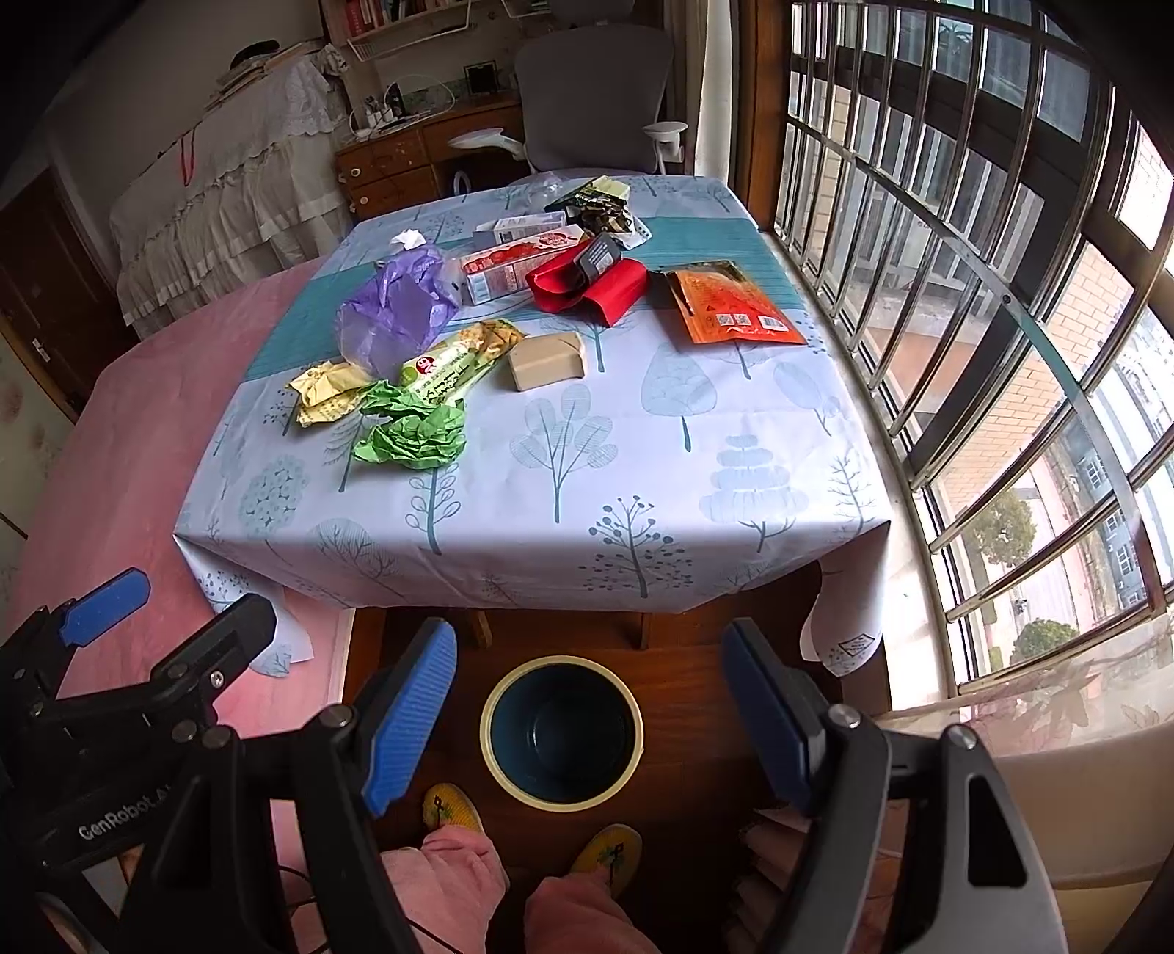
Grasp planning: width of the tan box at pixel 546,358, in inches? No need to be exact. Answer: It measures about 2 in.
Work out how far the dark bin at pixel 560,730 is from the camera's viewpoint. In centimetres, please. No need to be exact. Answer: 78 cm from the camera.
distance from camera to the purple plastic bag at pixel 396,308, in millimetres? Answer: It's 325 mm away.
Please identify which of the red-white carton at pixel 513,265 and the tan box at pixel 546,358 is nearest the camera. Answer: The tan box, I think.
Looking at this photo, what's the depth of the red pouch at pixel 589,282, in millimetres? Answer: Around 375 mm.
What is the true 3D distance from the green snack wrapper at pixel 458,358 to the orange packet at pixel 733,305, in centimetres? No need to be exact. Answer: Looks like 24 cm.
